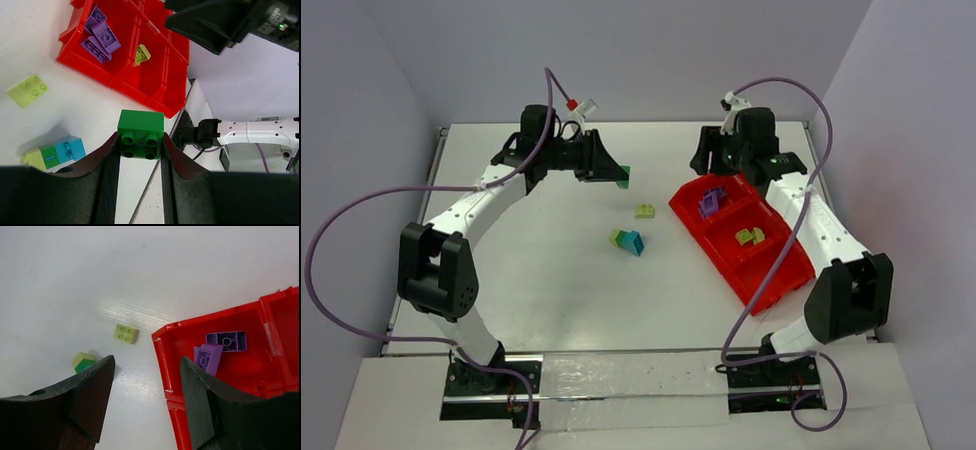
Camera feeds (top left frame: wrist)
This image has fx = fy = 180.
Tell me the distance from the viewpoint to the green lego at (141,134). Use centimeters. Digits only.
12.4
For the green lego at (141,134), is its width over 1 cm?
Yes.
